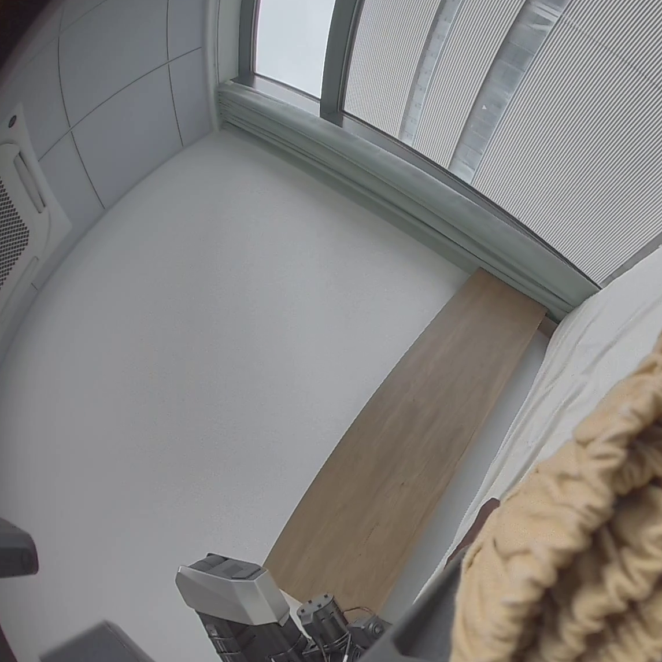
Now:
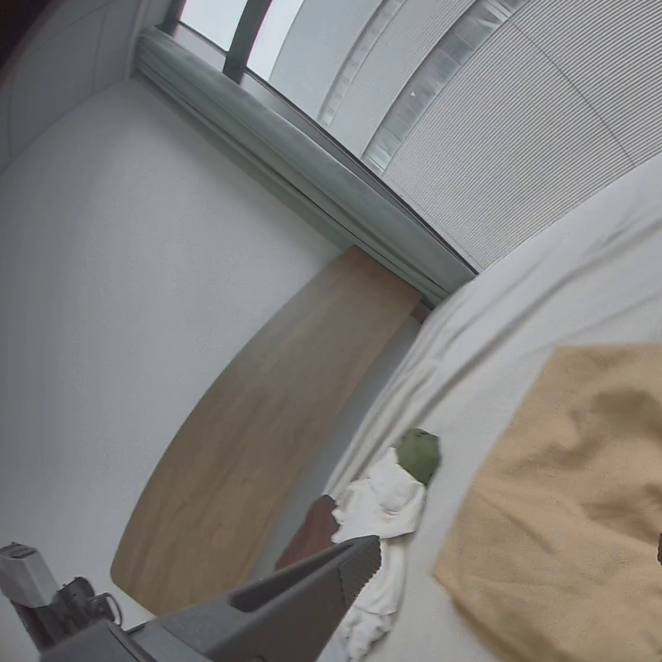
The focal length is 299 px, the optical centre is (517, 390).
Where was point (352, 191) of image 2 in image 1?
[476, 219]
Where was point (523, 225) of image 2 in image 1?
[642, 237]
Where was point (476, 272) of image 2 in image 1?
[598, 285]
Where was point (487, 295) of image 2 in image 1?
[624, 311]
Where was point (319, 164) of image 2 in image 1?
[440, 197]
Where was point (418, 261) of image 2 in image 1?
[543, 279]
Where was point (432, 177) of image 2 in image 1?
[548, 199]
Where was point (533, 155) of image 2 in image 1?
[646, 170]
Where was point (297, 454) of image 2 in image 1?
[450, 460]
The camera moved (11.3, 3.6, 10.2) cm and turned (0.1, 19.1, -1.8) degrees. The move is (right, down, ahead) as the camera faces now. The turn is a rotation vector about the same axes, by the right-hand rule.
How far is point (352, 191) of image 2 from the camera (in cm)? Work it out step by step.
Match in image 1: (476, 219)
Lens distortion: too large to triangulate
Estimated depth: about 90.6 cm
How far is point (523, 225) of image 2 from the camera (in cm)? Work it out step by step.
Match in image 1: (642, 237)
Lens distortion: too large to triangulate
Estimated depth: about 102.5 cm
